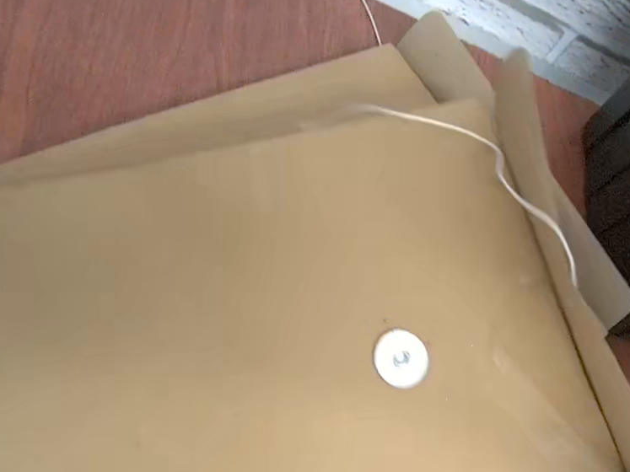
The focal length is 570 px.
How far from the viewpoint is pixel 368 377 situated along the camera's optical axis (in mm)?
293

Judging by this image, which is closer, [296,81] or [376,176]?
[376,176]

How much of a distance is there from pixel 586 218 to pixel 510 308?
0.147m

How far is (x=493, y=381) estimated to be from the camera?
0.996 feet

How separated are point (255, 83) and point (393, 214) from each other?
0.377 ft

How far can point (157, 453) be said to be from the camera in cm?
26.1

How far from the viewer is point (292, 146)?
351 mm

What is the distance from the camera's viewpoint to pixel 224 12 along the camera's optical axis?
1.294ft

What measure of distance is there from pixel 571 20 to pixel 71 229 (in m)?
0.420

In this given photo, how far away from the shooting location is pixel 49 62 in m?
0.343

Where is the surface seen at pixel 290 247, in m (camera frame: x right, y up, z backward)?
(-0.011, -0.008, -0.319)

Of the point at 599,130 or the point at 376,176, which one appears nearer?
the point at 376,176

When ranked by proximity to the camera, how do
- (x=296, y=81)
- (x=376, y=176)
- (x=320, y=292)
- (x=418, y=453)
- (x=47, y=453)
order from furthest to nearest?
1. (x=296, y=81)
2. (x=376, y=176)
3. (x=320, y=292)
4. (x=418, y=453)
5. (x=47, y=453)

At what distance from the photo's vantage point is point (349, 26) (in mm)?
427

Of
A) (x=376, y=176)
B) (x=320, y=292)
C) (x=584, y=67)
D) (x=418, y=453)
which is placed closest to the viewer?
(x=418, y=453)

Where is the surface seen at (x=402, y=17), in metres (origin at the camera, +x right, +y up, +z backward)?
(0.071, 0.153, -0.455)

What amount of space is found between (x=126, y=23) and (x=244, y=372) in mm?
203

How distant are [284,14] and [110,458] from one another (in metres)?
0.281

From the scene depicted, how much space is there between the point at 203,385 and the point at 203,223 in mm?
81

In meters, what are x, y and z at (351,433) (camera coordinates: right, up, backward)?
(0.019, -0.094, -0.279)

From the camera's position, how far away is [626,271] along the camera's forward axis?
0.353 metres

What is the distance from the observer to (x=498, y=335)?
12.50 inches

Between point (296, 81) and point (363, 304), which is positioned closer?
point (363, 304)
